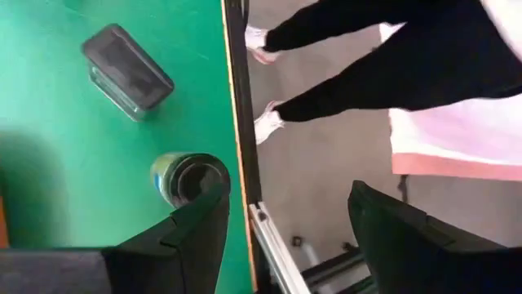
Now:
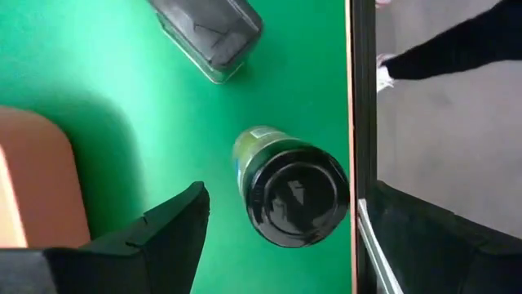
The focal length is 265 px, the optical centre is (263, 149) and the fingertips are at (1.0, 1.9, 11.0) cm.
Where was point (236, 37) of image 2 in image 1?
[157, 91]
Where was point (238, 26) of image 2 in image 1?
[158, 84]
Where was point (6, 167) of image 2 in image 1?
out of view
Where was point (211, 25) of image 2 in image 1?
[139, 82]
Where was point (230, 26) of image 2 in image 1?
[153, 84]
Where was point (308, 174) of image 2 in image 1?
[206, 171]
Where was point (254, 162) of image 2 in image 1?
[170, 167]
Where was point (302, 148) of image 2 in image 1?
[199, 154]
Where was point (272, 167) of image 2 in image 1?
[181, 167]
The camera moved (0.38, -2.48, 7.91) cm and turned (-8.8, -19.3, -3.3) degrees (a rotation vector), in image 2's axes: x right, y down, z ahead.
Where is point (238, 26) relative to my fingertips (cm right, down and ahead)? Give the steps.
Match in image 1: (158, 84)
Lens distortion: small, but the point shifts too little to triangulate reliably
Depth by eye ≈ 11.1 cm
Right of the camera = (x − centre x) × depth / focal length = (238 − 263) × 11.1 / 265 = -1.0 cm
Down from the camera = (y − centre y) × depth / focal length = (26 − 149) × 11.1 / 265 = -5.2 cm
From the fingertips = (right, down, depth) − fingertips = (-1.0, -5.2, 11.1) − (1.0, 1.9, 11.0) = (-2.0, -7.1, 0.1) cm
Between the fingers? no
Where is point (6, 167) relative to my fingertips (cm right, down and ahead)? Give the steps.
Match in image 1: out of view, so can't triangulate
Depth by eye ≈ 11.0 cm
Right of the camera = (x − centre x) × depth / focal length = (6 − 263) × 11.0 / 265 = -10.7 cm
Down from the camera = (y − centre y) × depth / focal length = (167 − 149) × 11.0 / 265 = 0.7 cm
From the fingertips = (right, down, depth) − fingertips = (-10.7, 0.7, 11.0) − (1.0, 1.9, 11.0) = (-11.7, -1.2, 0.0) cm
Between the fingers? no
